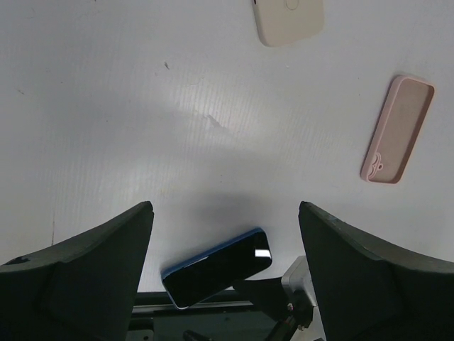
<question>I need the approach-axis distance from the fingertips to the phone case at (286, 21). (in m)</question>
<answer>0.221 m</answer>
<question>How much left-right adjustment before the fingers are lined up with the phone case at (286, 21)? (in m)</question>
<answer>0.061 m to the right</answer>
<question>For alignment with the pink case at (410, 95), what lateral step should the arm take? (in m)</question>
<answer>0.249 m to the right</answer>
<question>how far do I still have to push forward to be even with the pink case at (410, 95)
(in m)</question>
<answer>0.241 m</answer>
